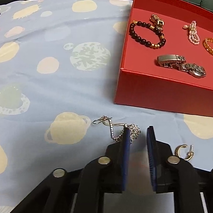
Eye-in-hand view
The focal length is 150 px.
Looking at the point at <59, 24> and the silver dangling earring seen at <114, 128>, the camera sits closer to the silver dangling earring seen at <114, 128>.
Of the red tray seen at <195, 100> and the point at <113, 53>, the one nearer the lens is the red tray seen at <195, 100>.
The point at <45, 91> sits 15.0 cm from the camera.
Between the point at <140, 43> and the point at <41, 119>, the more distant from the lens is the point at <140, 43>.
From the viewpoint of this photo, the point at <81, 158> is 12.0 cm away.
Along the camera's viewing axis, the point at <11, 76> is 15.7 cm out.
